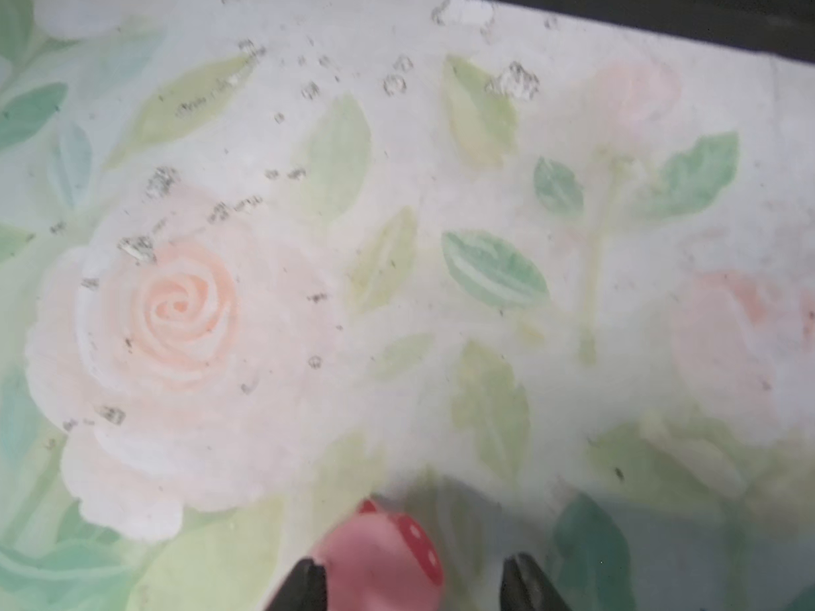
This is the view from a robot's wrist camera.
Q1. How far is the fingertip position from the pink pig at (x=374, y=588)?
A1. Roughly 1.4 cm

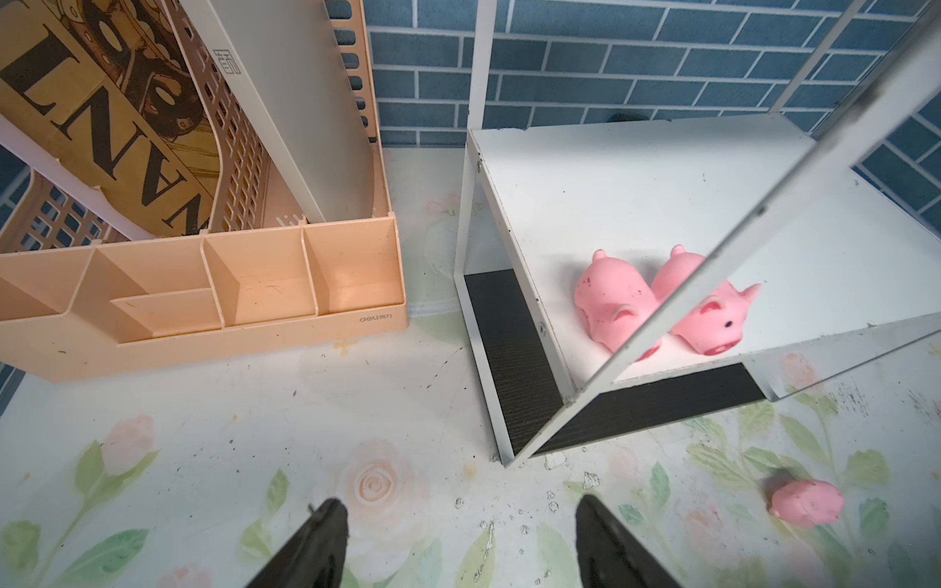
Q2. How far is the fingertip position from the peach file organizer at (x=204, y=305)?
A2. Roughly 30.5 cm

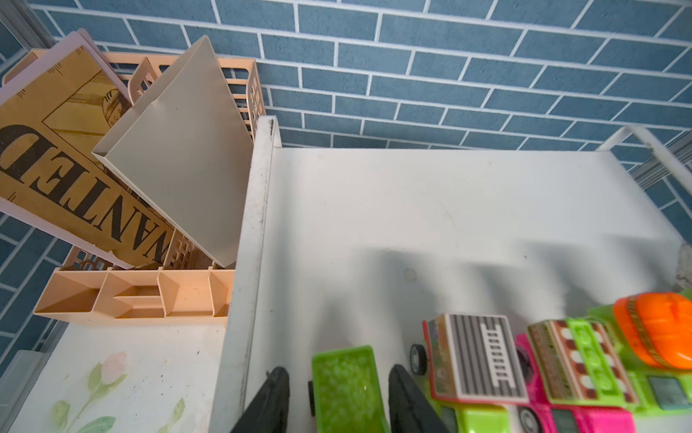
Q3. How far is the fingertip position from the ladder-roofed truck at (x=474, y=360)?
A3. Roughly 5.2 cm

